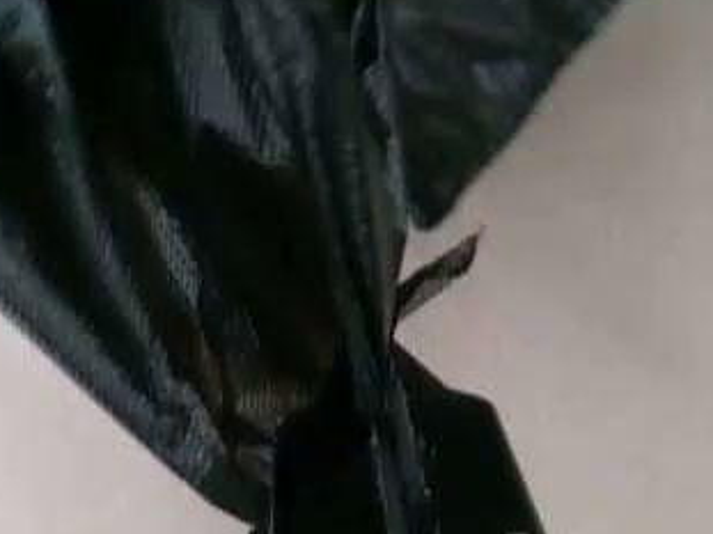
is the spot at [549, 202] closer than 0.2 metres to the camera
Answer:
No.
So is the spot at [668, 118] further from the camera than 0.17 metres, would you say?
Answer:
Yes.
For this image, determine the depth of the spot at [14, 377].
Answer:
Its depth is about 0.448 metres.
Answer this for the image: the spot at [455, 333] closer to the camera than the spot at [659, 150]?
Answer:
No.
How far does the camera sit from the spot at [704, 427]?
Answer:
Somewhere near 0.393 metres.
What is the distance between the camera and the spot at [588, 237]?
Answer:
Somewhere near 0.351 metres.
